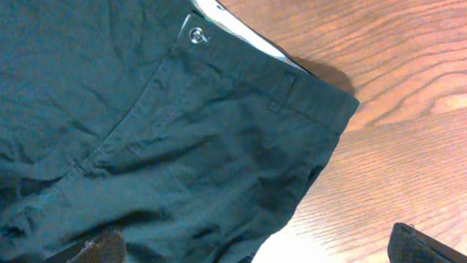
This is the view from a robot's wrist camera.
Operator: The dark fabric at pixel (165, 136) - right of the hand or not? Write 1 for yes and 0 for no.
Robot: 0
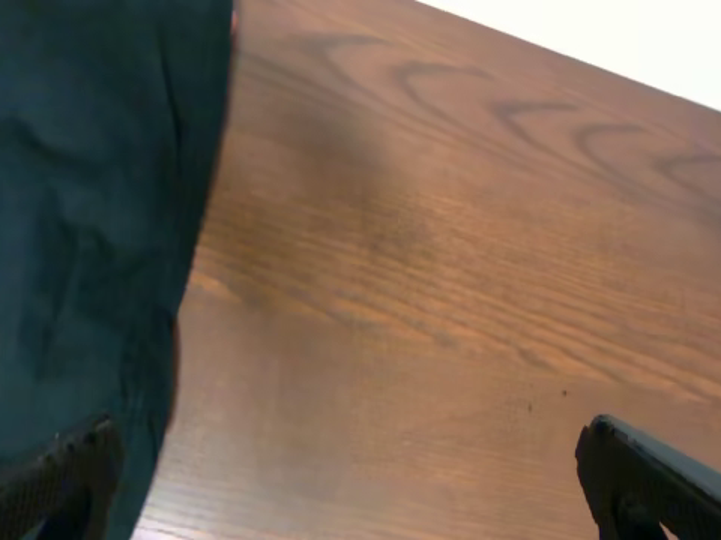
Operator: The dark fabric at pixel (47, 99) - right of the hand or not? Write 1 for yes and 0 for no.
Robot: 0
